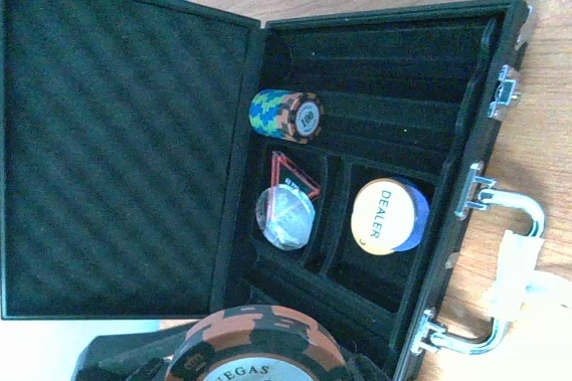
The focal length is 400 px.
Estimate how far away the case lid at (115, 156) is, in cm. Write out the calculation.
True size ≈ 20.1 cm
Edge pixels: (0, 156), (230, 156)
Size in the image = 230 - 0 = 230 px
Depth = focal length × true size / size in the image = 400 × 20.1 / 230 = 35.0 cm
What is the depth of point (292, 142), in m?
0.341
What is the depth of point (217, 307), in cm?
42.3
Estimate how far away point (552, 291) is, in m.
0.216
